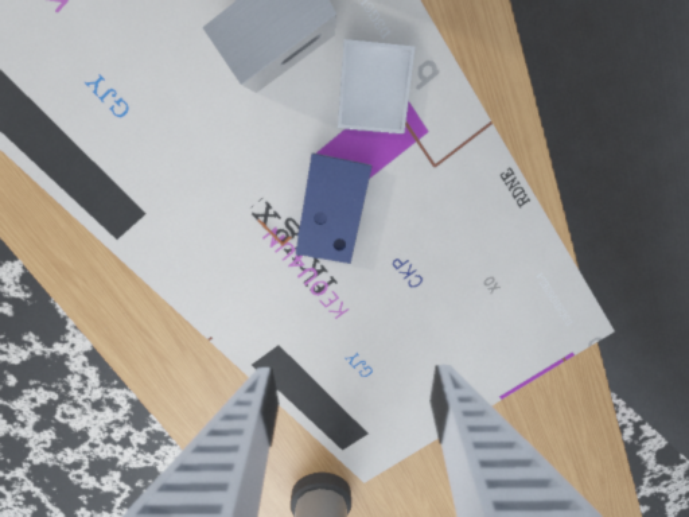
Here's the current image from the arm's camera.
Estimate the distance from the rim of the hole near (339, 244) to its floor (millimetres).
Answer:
Around 10 millimetres.
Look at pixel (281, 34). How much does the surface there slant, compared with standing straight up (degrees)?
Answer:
Around 90°.
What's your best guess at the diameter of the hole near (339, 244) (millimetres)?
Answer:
Around 14 millimetres.
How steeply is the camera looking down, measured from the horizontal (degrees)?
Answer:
Around 70°.
